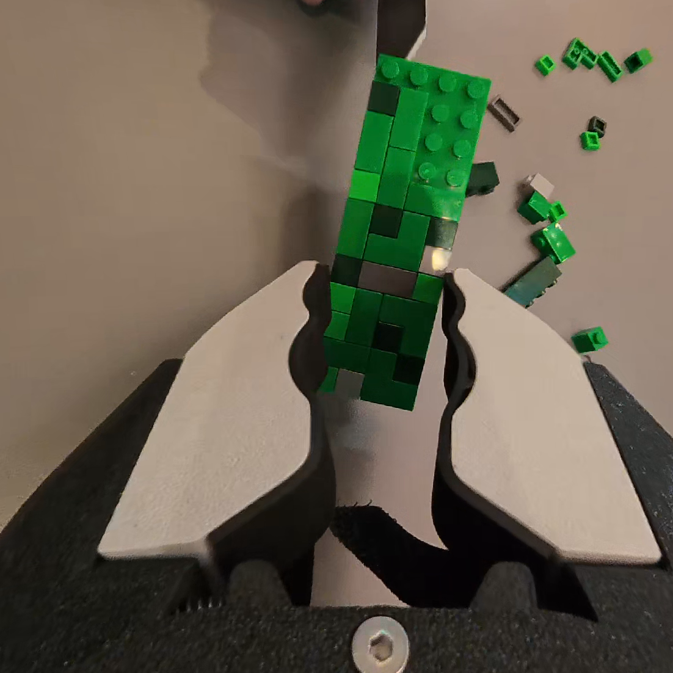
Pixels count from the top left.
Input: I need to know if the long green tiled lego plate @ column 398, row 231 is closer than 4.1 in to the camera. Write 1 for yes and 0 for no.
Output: 0
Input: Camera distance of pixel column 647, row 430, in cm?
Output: ~7.5 cm.
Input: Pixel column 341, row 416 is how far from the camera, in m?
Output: ~0.167 m.
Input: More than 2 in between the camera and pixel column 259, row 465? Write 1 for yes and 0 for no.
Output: 1
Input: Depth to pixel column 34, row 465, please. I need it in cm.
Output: ~14.3 cm.
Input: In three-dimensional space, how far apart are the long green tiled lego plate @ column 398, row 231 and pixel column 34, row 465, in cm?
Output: ~11.7 cm.
